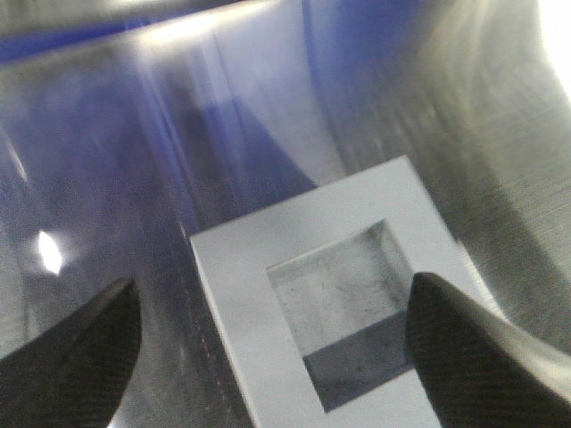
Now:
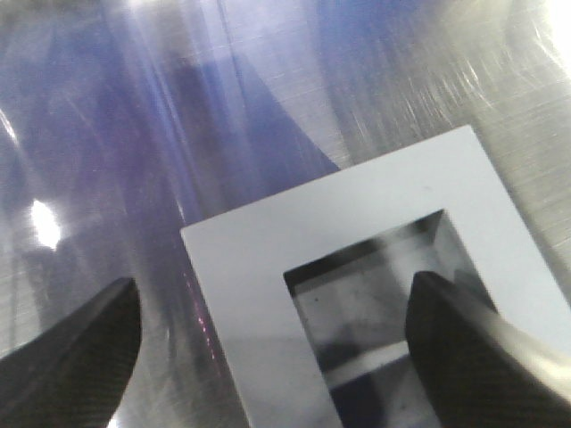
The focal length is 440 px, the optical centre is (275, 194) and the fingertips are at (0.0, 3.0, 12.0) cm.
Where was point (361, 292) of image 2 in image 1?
[327, 284]
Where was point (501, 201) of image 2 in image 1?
[427, 212]
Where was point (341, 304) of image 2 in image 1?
[311, 293]
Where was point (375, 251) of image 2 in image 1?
[337, 252]
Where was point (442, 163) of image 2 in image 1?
[385, 184]
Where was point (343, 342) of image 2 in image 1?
[312, 321]
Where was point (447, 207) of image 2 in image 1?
[387, 217]
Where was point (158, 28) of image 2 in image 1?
[167, 80]
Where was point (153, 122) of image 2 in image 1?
[162, 156]
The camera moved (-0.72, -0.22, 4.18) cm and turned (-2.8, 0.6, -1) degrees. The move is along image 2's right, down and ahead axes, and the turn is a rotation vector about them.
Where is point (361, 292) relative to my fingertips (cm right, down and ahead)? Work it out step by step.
Match in image 1: (327, 284)
Lens distortion: small
With the camera's turn undone = (327, 284) rotated by (2.8, -0.6, 1) degrees = (321, 263)
Shift in x = 321 - 361 = -40 px
Pixels from centre = 321 - 275 = 46 px
Depth = (focal length · move right - pixels from centre · move ahead) / shift = (440 · (-0.72) - 46 · 4.18) / (-40) = (-316.8 - 192.28) / (-40) = -509.08 / (-40) = 12.7 cm
Right of the camera = (x - centre x) · depth / focal length = (361 - 275) · 12.7 / 440 = 2.5 cm
Down from the camera = (y - centre y) · depth / focal length = (292 - 194) · 12.7 / 440 = 2.8 cm
Offset = (right, down, depth) - fingertips = (2.5, 2.8, 12.7) - (0.0, 3.0, 12.0) = (2.5, -0.2, 0.7) cm
Between the fingers? maybe
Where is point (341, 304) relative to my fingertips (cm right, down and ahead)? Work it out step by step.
Match in image 1: (311, 293)
Lens distortion: small
With the camera's turn undone = (311, 293) rotated by (2.8, -0.6, 1) degrees = (305, 271)
Shift in x = 305 - 341 = -36 px
Pixels from centre = 305 - 275 = 30 px
Depth = (focal length · move right - pixels from centre · move ahead) / shift = (440 · (-0.72) - 30 · 4.18) / (-36) = (-316.8 - 125.4) / (-36) = -442.2 / (-36) = 12.3 cm
Right of the camera = (x - centre x) · depth / focal length = (341 - 275) · 12.3 / 440 = 1.8 cm
Down from the camera = (y - centre y) · depth / focal length = (304 - 194) · 12.3 / 440 = 3.1 cm
Offset = (right, down, depth) - fingertips = (1.8, 3.1, 12.3) - (0.0, 3.0, 12.0) = (1.8, 0.1, 0.3) cm
Between the fingers? yes
